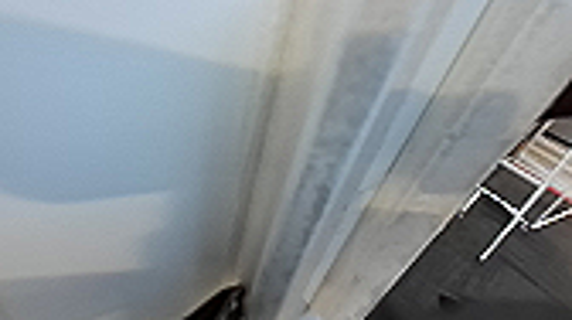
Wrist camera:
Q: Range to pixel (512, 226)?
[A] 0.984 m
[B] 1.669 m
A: B
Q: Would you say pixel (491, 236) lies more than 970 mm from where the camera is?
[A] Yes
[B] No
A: A
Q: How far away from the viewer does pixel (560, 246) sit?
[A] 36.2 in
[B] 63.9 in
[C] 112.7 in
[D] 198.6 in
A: B
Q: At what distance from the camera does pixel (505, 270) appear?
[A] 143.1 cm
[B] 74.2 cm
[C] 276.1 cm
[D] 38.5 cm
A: A
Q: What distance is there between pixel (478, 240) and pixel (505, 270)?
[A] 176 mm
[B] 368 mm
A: A
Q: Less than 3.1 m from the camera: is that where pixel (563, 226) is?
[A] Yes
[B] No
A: A
